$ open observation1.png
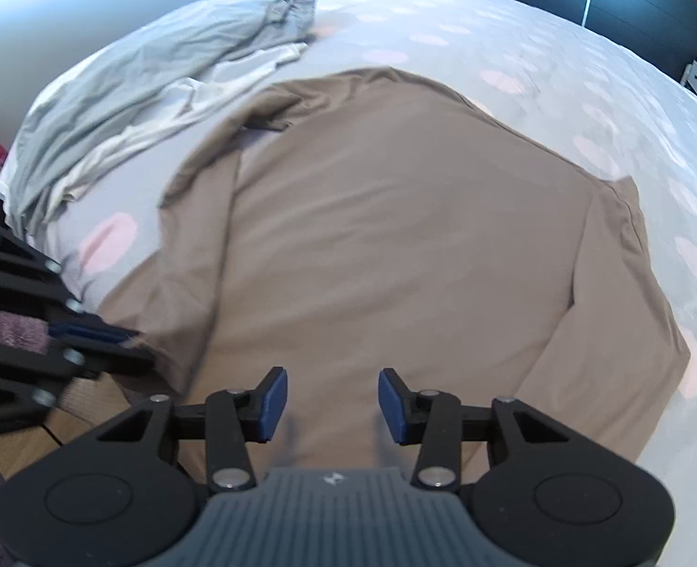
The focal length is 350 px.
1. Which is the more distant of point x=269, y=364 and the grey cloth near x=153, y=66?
the grey cloth near x=153, y=66
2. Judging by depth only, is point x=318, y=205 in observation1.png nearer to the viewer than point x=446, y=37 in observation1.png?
yep
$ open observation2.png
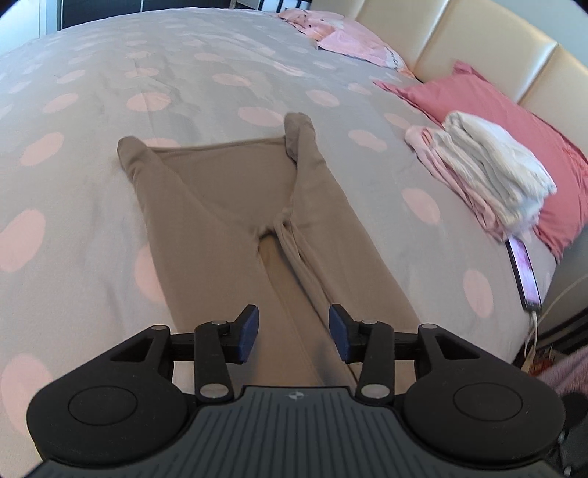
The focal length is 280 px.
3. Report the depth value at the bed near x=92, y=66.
37.7 cm
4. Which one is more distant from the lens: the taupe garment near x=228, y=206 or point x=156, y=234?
the taupe garment near x=228, y=206
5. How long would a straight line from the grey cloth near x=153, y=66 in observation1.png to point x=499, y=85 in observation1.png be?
47.5 cm
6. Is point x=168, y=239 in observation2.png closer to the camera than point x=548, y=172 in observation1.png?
yep
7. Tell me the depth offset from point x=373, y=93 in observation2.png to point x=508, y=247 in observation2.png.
-21.1 cm
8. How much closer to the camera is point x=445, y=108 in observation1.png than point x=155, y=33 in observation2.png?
20.7 cm
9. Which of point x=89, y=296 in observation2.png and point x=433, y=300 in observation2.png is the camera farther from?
point x=433, y=300 in observation2.png
